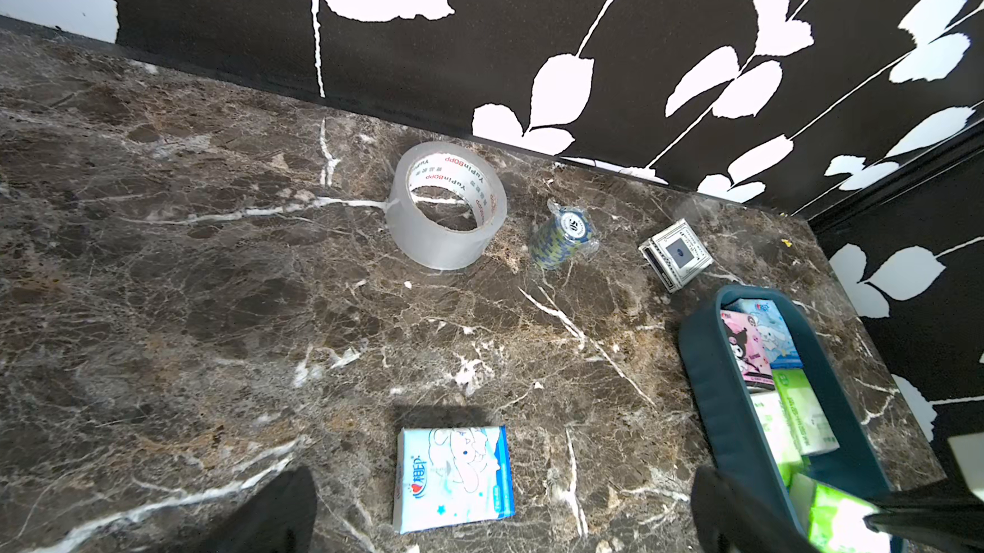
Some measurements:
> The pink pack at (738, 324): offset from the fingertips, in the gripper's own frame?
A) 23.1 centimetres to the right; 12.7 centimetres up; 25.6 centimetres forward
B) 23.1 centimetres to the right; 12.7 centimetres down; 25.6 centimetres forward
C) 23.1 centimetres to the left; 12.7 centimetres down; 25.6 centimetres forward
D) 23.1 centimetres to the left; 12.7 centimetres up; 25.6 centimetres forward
B) 23.1 centimetres to the right; 12.7 centimetres down; 25.6 centimetres forward
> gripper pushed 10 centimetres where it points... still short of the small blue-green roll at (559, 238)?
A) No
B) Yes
B) Yes
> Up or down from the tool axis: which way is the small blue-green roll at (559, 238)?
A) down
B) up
A) down
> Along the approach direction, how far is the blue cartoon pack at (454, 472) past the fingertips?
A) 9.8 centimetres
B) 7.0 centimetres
A) 9.8 centimetres
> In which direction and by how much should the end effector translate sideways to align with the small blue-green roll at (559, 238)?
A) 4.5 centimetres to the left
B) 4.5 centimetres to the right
B) 4.5 centimetres to the right
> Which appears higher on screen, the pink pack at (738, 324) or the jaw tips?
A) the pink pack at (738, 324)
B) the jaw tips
A) the pink pack at (738, 324)
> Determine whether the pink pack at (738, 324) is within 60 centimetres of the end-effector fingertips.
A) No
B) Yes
B) Yes
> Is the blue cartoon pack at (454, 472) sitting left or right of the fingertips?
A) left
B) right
A) left
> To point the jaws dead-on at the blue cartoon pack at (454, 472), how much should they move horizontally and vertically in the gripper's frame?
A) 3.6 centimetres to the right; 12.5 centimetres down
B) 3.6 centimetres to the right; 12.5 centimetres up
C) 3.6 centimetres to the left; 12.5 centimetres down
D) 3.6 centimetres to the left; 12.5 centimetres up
C) 3.6 centimetres to the left; 12.5 centimetres down
